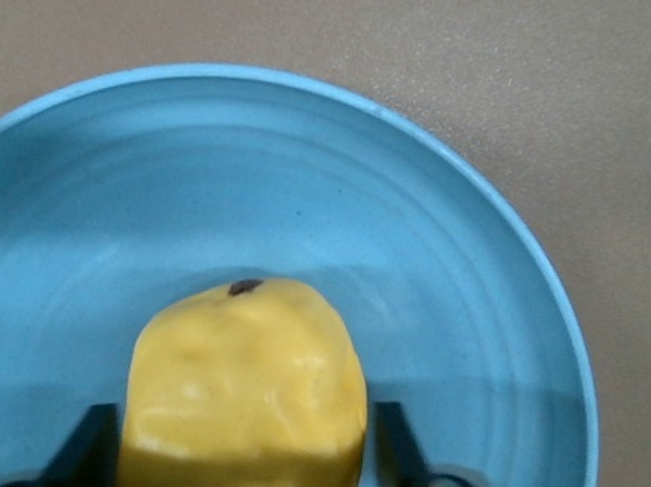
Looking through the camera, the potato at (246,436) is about 5.1 inches away.
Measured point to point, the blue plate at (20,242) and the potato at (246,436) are 3.2 inches apart.
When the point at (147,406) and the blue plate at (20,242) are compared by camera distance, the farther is the blue plate at (20,242).
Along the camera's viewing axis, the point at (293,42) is 6.2 inches out.
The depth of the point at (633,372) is 7.0 inches.
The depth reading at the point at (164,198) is 6.2 inches.
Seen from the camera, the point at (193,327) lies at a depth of 5.3 inches.
